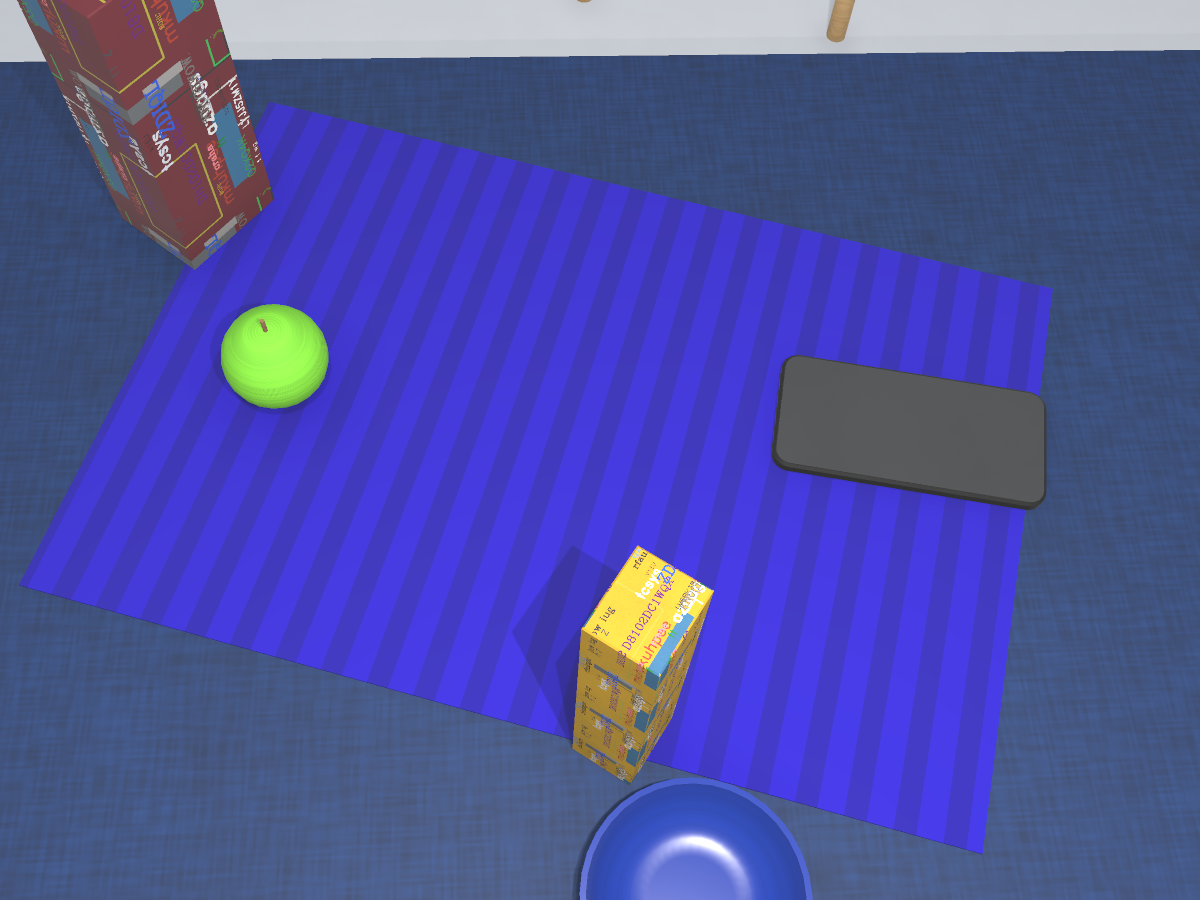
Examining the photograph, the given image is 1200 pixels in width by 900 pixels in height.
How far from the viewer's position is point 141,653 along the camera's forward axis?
0.68 metres

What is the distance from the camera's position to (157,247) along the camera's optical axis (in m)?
0.80

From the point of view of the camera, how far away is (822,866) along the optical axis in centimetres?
63.9

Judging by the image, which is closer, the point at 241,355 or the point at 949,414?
the point at 241,355

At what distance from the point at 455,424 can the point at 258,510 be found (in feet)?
0.40

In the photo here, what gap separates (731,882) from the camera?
2.067 ft

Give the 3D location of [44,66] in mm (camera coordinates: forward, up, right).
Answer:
(861, 262, -380)

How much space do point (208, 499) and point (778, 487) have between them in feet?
1.08

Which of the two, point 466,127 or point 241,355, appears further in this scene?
point 466,127

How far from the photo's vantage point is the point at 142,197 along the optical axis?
2.454 ft

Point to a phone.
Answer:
(911, 432)

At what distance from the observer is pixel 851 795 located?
25.78 inches

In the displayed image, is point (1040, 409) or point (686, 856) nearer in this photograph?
point (686, 856)

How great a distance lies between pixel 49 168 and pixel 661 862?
584mm

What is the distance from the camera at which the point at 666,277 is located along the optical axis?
2.623 ft

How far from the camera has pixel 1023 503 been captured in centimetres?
72.8

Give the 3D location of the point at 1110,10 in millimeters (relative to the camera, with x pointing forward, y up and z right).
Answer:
(1914, 669, 776)

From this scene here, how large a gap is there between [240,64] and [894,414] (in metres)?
0.50
